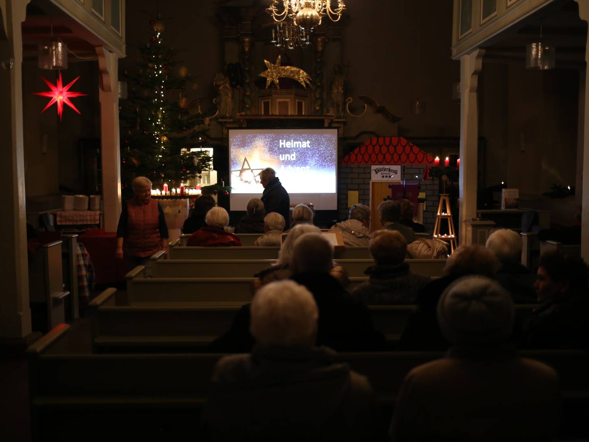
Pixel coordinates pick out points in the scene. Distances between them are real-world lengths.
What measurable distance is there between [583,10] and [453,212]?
23.7ft

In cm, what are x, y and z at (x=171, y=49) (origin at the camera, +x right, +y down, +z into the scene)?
(-226, -314, 1190)

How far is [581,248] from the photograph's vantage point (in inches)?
211

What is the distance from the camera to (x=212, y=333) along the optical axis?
3.63 meters

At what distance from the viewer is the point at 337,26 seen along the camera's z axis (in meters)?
14.5

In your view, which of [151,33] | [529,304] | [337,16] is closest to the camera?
[529,304]

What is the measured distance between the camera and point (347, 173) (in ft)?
46.0

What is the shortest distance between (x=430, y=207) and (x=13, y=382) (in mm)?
10115

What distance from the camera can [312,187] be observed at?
14.0 meters

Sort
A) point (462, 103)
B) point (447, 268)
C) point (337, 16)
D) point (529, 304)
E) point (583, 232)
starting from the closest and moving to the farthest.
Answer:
point (447, 268), point (529, 304), point (583, 232), point (462, 103), point (337, 16)

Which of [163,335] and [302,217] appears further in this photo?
[302,217]

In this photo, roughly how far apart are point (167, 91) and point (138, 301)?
10465 millimetres

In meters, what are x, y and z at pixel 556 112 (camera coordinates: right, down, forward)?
(5.47, -2.25, 13.51)

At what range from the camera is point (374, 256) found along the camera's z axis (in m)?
3.19

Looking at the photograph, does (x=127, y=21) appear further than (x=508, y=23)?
Yes

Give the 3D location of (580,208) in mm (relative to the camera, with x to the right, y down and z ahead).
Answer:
(4566, -205, 10342)

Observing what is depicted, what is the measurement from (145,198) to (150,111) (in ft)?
19.8

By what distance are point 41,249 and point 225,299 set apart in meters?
2.12

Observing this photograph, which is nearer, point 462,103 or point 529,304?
point 529,304

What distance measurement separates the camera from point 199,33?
14.6 metres

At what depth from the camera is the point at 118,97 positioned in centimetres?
972

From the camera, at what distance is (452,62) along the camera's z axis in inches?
580

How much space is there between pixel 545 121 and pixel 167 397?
12782mm
